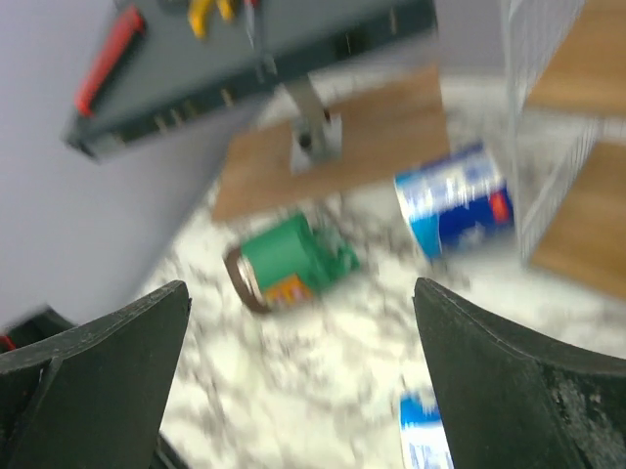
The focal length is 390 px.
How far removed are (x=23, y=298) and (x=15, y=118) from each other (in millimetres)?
295

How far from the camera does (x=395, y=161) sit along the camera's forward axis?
1.933ft

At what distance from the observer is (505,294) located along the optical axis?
0.435 m

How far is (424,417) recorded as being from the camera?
32.2 centimetres

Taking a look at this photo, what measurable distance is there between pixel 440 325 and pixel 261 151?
690 millimetres

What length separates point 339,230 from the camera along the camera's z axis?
59.2 cm

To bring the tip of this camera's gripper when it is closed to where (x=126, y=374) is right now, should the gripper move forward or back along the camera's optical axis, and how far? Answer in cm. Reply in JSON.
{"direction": "back", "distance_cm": 5.1}

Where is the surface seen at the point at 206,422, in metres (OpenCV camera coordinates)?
(-0.154, 0.263, 0.539)

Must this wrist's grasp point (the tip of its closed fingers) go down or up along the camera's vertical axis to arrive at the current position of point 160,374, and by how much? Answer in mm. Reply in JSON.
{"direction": "down", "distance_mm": 24}

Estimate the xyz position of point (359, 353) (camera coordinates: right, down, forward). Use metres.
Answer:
(0.055, 0.147, 0.483)

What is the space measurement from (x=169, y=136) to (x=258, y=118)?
197mm

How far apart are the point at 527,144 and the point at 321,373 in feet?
1.346

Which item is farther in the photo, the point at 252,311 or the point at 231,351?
the point at 231,351

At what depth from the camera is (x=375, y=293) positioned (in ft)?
1.683

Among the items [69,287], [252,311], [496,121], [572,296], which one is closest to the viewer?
[572,296]

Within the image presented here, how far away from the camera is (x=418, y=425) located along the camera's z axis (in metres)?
0.320

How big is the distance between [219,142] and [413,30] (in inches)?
24.03

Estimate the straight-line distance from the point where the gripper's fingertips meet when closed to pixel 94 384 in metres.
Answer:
0.079

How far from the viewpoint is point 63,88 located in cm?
60.7

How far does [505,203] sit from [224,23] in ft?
1.135

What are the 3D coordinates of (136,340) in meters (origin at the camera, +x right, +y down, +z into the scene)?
(-0.049, 0.028, 0.104)

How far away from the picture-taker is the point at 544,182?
0.477 meters

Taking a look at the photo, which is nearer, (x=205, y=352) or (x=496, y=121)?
(x=496, y=121)

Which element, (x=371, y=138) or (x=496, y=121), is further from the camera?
(x=371, y=138)

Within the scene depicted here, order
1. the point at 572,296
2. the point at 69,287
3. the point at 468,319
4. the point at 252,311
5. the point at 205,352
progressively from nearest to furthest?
the point at 468,319, the point at 572,296, the point at 252,311, the point at 205,352, the point at 69,287

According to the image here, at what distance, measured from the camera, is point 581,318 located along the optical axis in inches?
15.35

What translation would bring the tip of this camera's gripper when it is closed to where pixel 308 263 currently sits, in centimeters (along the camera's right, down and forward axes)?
(-0.3, 1.4, 33.4)
